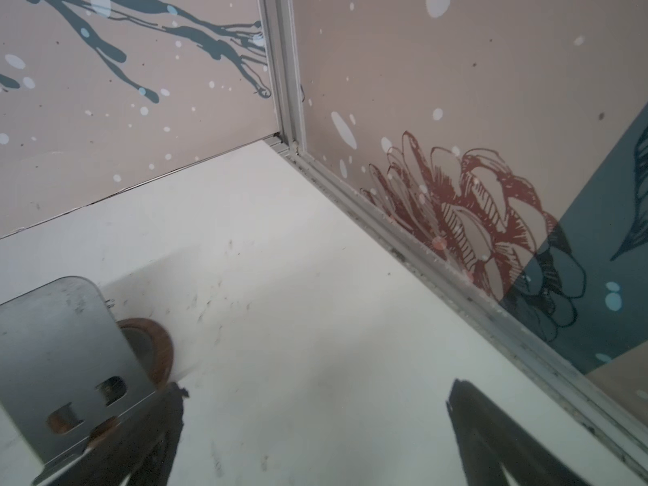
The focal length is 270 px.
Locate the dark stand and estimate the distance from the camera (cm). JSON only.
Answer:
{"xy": [54, 353], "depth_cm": 17.1}

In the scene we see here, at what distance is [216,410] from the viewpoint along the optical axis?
0.207 metres

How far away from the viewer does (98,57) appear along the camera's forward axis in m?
0.333

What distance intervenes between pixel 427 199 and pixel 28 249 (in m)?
0.484

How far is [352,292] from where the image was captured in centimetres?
27.0

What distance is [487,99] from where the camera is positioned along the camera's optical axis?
0.221 meters

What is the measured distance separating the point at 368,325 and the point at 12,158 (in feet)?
1.560

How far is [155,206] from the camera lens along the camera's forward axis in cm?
36.8

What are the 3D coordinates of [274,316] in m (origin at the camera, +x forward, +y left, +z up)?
(0.256, 0.046, -0.065)

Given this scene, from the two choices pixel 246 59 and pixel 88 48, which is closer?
pixel 88 48

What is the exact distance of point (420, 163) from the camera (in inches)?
12.09

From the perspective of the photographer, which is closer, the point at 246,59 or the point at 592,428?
the point at 592,428

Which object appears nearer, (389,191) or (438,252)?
(438,252)

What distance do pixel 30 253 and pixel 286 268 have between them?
0.313 metres

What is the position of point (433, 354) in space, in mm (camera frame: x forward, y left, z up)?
(229, -91, -86)

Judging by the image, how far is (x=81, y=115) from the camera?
35.3 cm

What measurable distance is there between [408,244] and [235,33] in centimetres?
38.2

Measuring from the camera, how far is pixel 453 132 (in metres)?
0.258
